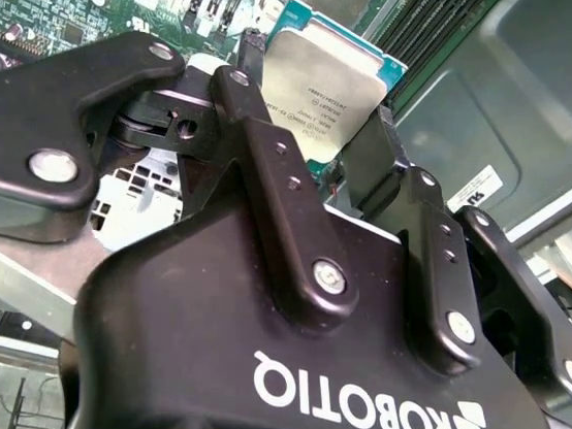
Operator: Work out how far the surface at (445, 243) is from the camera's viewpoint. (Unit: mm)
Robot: 87 millimetres, roughly.
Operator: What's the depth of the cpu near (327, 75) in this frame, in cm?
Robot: 12.7 centimetres, roughly.
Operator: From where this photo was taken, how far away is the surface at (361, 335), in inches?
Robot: Its depth is about 2.6 inches.
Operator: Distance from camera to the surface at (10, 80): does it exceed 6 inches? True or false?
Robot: false
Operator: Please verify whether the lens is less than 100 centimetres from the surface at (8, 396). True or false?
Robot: false
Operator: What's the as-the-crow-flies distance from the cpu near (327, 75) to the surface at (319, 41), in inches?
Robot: Approximately 0.4 inches.
